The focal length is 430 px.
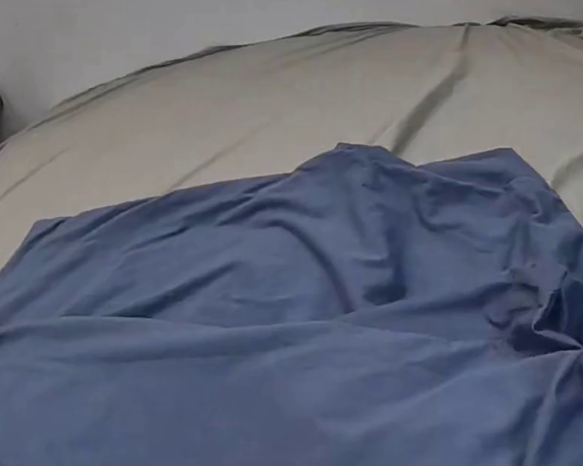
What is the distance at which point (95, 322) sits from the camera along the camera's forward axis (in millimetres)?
353

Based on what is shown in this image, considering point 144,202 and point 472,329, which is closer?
point 472,329

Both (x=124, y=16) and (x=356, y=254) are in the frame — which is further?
(x=124, y=16)

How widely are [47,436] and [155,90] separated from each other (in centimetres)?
99.4

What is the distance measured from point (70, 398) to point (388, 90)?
23.76 inches

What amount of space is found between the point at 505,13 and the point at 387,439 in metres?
1.301

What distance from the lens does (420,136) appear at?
503mm

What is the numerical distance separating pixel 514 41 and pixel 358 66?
0.393 m

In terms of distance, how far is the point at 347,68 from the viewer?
82.4 centimetres

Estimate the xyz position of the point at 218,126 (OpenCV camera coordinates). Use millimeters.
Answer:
(-122, -175, 697)

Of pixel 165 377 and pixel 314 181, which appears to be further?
pixel 314 181

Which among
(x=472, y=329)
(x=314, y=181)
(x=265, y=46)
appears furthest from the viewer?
(x=265, y=46)

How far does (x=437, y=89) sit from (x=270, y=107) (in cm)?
27.1

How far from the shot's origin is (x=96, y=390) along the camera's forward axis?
28.9 cm

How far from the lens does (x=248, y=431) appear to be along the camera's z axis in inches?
8.90

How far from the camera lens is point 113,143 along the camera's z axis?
80.0 cm

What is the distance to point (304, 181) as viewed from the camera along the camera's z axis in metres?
0.418

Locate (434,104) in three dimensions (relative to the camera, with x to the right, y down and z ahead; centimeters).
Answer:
(19.5, -19.1, 58.2)

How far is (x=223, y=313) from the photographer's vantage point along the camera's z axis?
1.051 feet

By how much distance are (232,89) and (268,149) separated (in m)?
0.386

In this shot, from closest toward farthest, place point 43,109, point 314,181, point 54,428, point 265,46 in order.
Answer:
1. point 54,428
2. point 314,181
3. point 265,46
4. point 43,109

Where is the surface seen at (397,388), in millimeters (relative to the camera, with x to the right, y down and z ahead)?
(56, 84, 216)

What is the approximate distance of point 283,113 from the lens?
2.206 ft
